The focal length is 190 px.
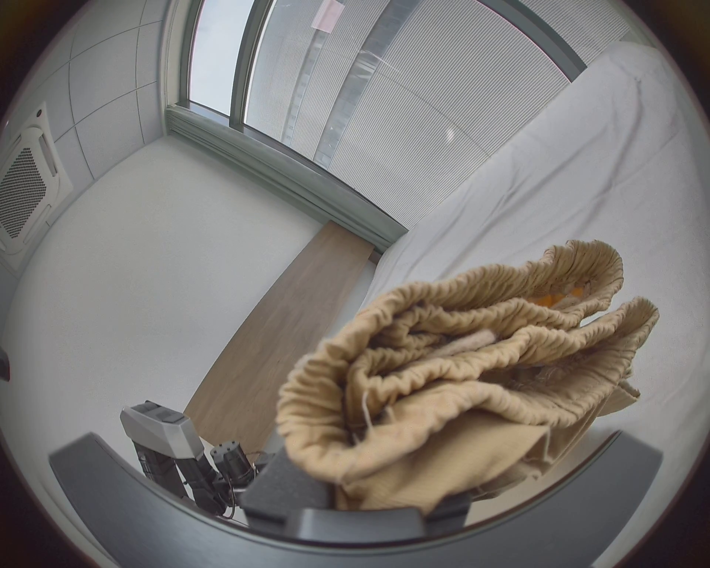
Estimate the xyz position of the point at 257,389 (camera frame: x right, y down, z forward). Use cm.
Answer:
(-44.7, 48.0, 76.5)

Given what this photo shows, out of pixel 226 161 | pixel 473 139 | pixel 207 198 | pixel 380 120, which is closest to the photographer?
pixel 473 139

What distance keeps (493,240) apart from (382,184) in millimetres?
930

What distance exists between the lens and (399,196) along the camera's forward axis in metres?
1.141

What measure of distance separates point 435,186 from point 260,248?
1117 millimetres

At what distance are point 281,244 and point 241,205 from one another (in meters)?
0.435

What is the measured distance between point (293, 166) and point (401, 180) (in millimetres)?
702

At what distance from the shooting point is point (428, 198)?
41.67 inches

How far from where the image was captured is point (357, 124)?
0.903 m

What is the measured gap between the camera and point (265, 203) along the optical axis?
126.5 cm

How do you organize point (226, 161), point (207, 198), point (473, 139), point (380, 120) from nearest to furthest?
1. point (473, 139)
2. point (380, 120)
3. point (207, 198)
4. point (226, 161)

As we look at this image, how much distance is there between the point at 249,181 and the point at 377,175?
98.9cm

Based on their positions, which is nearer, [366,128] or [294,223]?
[366,128]

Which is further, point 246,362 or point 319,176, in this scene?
point 319,176

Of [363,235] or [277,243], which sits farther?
[363,235]

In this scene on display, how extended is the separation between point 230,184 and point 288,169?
1.678ft

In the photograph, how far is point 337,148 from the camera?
3.524 feet

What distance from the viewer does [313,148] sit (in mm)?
1132

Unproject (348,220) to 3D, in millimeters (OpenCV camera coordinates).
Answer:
(-40, -450, 1290)

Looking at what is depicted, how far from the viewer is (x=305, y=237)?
129.6 centimetres

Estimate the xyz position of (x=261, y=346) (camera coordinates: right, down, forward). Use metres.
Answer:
(-0.456, 0.297, 0.859)

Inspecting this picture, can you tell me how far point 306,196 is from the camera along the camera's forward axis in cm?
123.5

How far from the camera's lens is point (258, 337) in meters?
0.871
